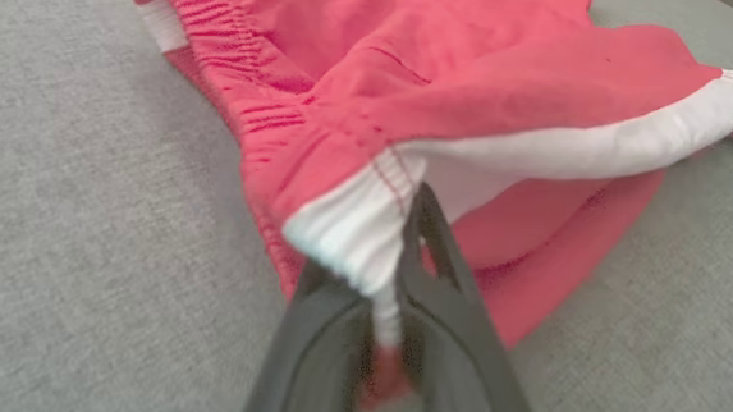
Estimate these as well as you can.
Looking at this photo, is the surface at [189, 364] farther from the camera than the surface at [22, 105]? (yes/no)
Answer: No
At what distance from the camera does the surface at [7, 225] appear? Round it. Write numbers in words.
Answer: Fifteen centimetres
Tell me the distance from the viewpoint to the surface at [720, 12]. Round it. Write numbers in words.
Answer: Fifty-three centimetres
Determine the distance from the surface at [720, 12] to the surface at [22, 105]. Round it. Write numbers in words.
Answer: Fifty-six centimetres
